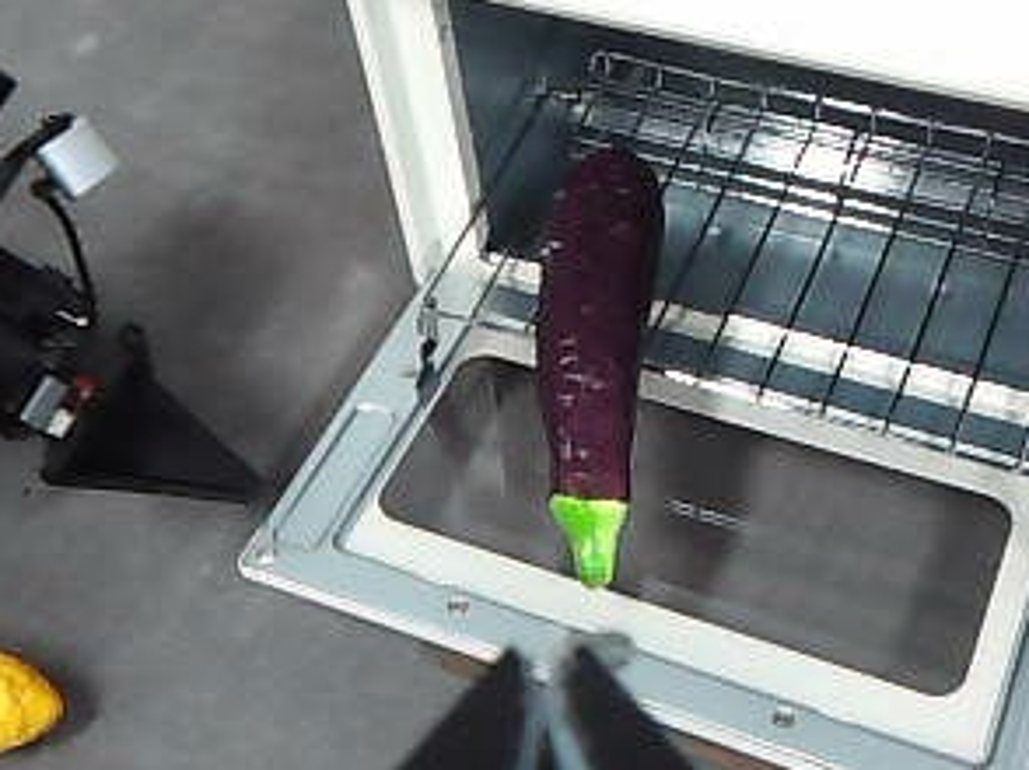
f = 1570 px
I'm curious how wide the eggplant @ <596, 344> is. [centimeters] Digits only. 3.6
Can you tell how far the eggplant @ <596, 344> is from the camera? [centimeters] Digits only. 55.7
